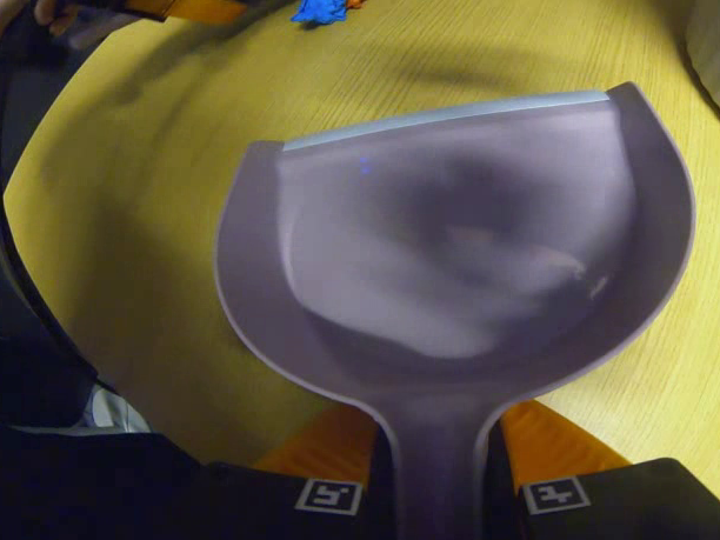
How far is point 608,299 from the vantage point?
12.4cm

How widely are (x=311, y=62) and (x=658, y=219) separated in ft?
0.794

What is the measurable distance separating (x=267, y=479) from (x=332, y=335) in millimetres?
92

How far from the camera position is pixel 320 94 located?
0.714ft

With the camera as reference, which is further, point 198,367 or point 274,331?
point 198,367

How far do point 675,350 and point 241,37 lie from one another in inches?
15.89

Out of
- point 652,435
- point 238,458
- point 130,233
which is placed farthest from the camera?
point 130,233

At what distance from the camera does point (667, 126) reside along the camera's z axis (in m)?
0.141

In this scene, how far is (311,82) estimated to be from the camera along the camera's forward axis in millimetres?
223

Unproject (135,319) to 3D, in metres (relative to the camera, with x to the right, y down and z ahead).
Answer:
(-0.168, 0.046, 0.241)

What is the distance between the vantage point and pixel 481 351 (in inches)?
5.65

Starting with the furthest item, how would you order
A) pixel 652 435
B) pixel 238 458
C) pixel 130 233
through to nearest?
1. pixel 130 233
2. pixel 238 458
3. pixel 652 435

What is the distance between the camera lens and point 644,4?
0.151 m

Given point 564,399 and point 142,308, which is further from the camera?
point 142,308

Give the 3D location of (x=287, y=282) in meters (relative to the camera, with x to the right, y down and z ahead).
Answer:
(-0.035, 0.008, 0.179)

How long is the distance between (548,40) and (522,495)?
263mm

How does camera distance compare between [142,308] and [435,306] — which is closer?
[435,306]

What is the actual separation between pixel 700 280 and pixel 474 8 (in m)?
0.249

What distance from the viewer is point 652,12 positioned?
0.148m

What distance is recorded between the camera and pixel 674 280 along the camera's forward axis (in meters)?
0.091

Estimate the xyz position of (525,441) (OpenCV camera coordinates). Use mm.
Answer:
(46, 61, 94)

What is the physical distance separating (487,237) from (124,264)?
26.3cm

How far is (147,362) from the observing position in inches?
9.14
